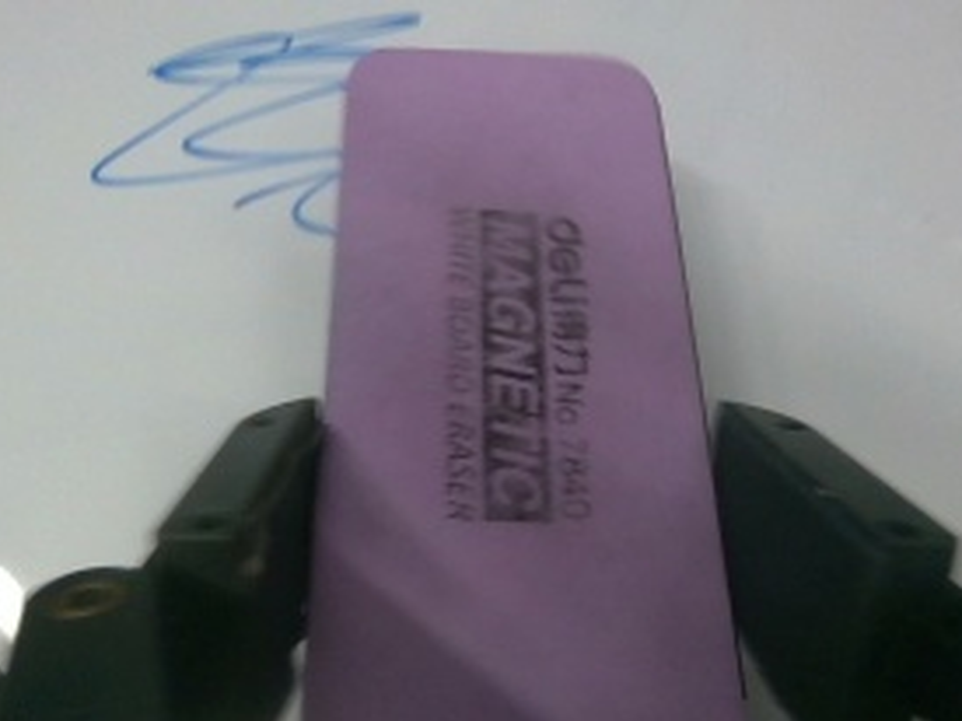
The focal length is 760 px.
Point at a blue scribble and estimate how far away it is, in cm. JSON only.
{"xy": [267, 75], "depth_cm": 17.2}
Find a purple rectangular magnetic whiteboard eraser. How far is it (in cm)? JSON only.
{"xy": [526, 691], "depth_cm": 8.2}
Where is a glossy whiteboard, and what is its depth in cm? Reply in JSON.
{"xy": [15, 197], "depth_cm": 16.8}
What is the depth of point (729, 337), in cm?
13.4
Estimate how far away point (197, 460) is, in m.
0.14
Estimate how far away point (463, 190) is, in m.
0.11
